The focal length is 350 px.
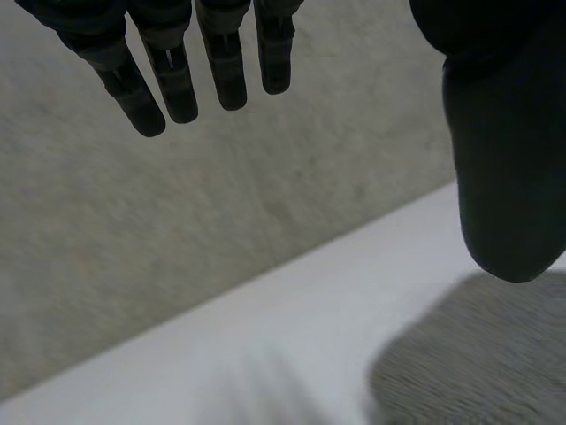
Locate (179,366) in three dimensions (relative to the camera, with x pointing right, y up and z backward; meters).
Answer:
(-0.133, -0.194, -0.444)

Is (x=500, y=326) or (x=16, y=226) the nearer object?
(x=500, y=326)

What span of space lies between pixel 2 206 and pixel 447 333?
0.624m

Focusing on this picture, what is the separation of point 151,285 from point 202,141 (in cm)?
26.5

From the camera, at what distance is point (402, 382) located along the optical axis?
297 mm

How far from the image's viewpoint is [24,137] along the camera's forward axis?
1.713ft

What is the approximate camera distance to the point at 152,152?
1.912ft

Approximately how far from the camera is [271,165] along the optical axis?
65.2cm

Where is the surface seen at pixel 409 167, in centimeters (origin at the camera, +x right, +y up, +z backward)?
(27.2, 10.4, -75.4)

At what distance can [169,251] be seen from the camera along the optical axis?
23.65 inches

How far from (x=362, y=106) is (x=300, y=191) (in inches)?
8.67

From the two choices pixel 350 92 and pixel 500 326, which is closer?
pixel 500 326

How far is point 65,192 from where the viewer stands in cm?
54.4

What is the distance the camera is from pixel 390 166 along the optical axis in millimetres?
739

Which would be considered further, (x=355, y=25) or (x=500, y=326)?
(x=355, y=25)

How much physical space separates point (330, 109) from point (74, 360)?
2.079 ft

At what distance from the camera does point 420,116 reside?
757mm

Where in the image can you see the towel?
(478, 363)
